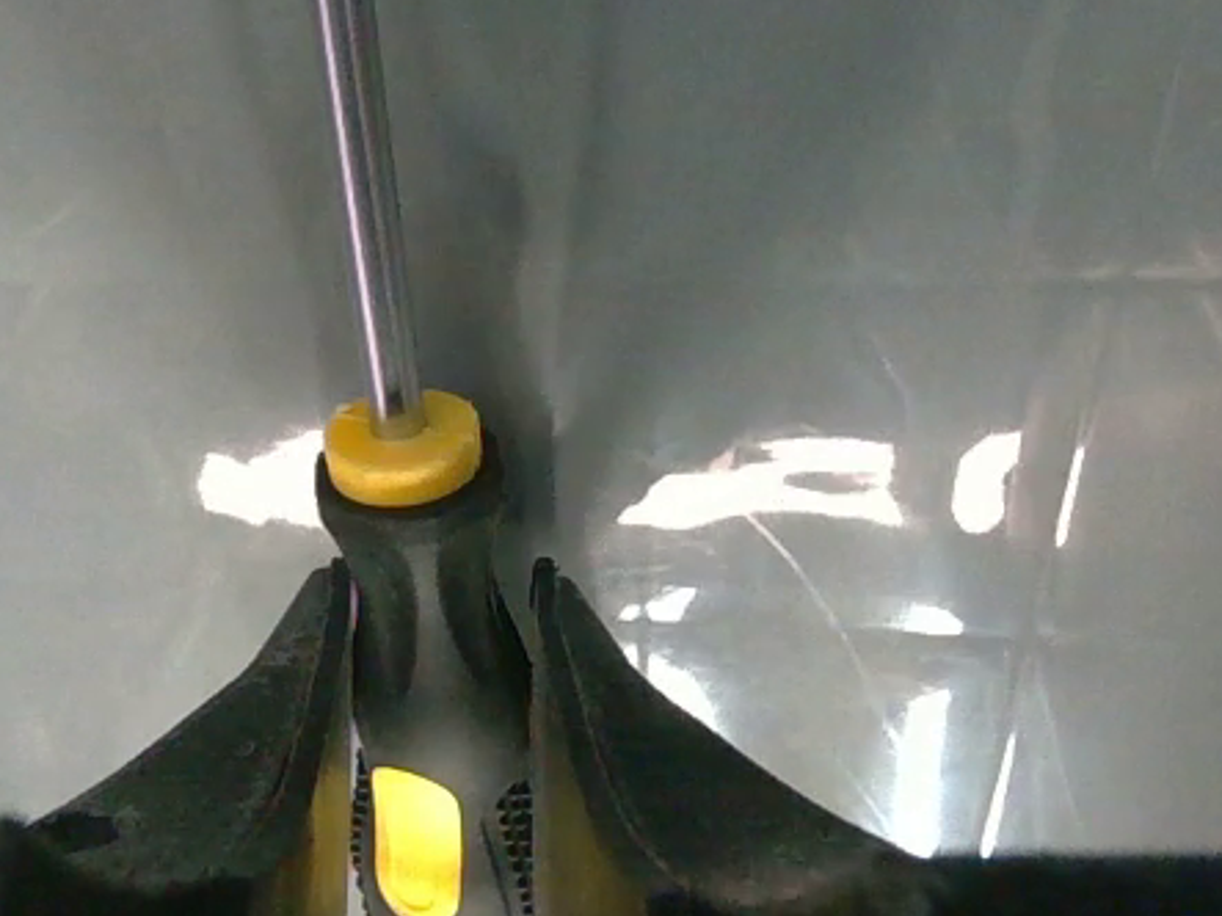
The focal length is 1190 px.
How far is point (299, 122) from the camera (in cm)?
12.8
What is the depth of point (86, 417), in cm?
15.8
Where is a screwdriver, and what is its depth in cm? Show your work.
Location: (406, 473)
Endpoints: (326, 434), (479, 419)
Size in pixels = √((479 - 326)² + (434 - 419)²) = 154 px
Physical size ≈ 1.6 cm
Distance from the camera = focal length × physical size / size in pixels = 1190 × 1.6 / 154 = 12.4 cm
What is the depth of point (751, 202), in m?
0.124
